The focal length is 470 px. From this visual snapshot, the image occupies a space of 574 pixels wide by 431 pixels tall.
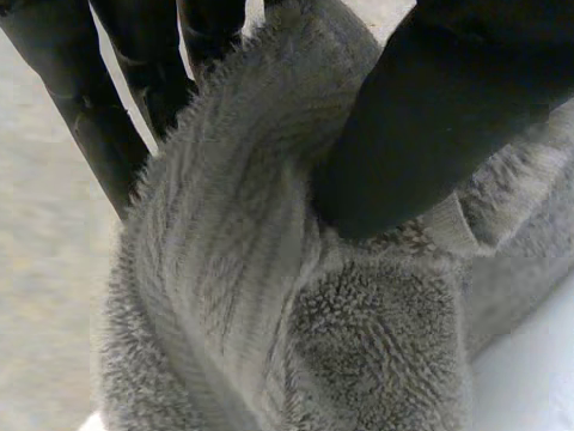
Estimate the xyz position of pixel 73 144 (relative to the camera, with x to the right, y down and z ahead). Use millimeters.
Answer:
(-267, -89, 588)

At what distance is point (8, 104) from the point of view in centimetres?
55.3

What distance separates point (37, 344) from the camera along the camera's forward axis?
56.7 cm

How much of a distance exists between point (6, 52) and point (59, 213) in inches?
7.71

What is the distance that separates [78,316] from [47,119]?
0.249 m

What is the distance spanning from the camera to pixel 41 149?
22.45 inches

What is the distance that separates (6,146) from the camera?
552 mm

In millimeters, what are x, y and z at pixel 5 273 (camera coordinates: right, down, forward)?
(-337, 70, 551)

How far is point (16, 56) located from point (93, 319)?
1.086 ft

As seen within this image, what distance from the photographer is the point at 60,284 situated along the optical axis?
580 mm

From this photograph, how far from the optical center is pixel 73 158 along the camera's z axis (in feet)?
1.930

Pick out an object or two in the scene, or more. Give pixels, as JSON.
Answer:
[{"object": "thick towel", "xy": [293, 347]}]

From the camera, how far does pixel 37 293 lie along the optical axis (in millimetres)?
568

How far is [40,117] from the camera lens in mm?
569
